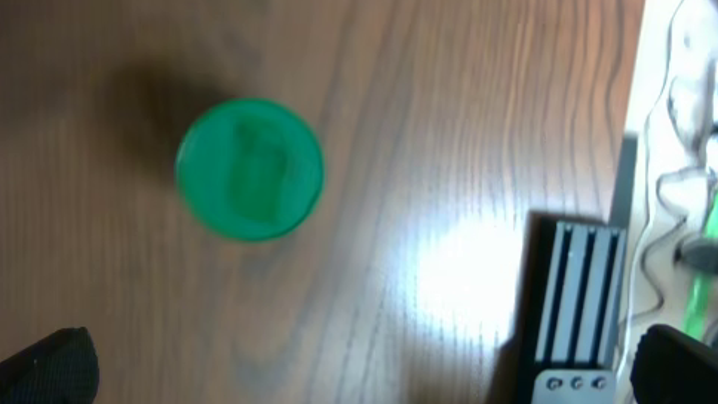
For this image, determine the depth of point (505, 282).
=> Looks like 34.9 cm.
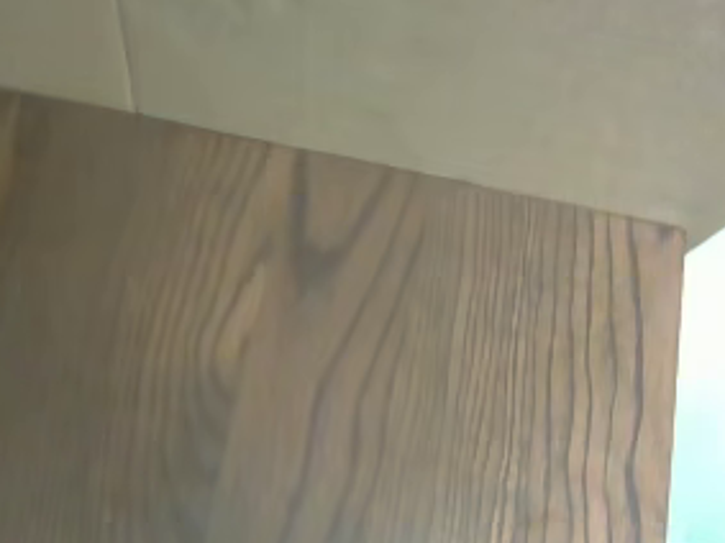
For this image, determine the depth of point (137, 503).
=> Looks like 48.8 cm.
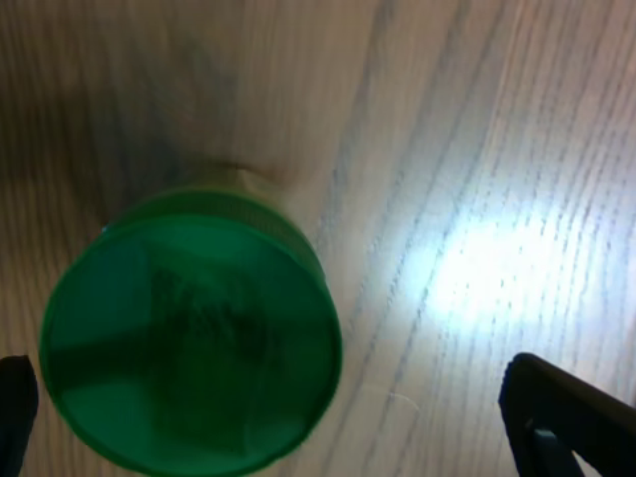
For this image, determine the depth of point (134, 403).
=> Looks like 9.0 cm.
